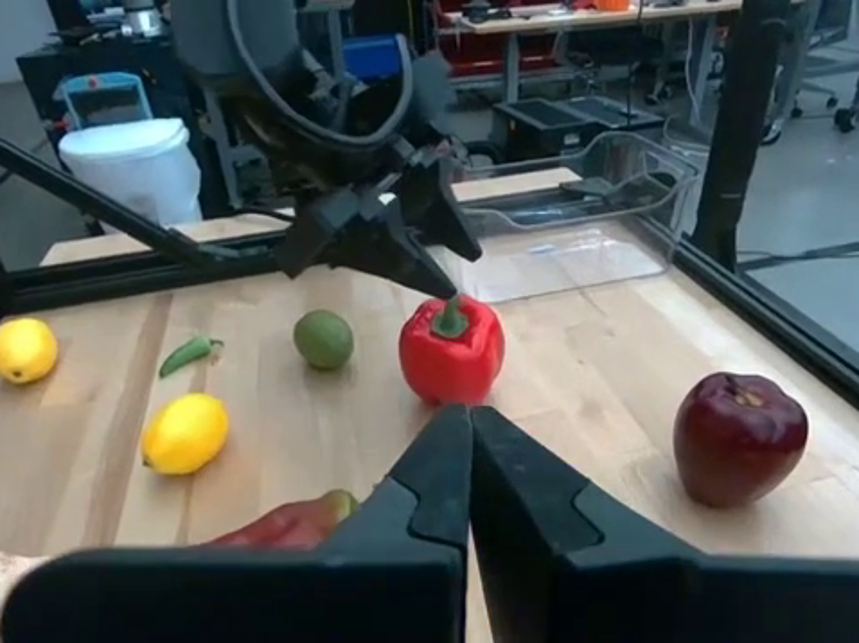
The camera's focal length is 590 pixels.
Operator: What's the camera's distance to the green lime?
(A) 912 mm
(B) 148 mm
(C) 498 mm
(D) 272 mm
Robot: C
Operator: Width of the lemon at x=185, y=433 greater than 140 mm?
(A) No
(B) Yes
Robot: A
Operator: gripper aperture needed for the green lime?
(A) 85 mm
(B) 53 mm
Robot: B
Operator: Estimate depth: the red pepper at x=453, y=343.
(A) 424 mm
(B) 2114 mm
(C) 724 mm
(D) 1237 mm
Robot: A
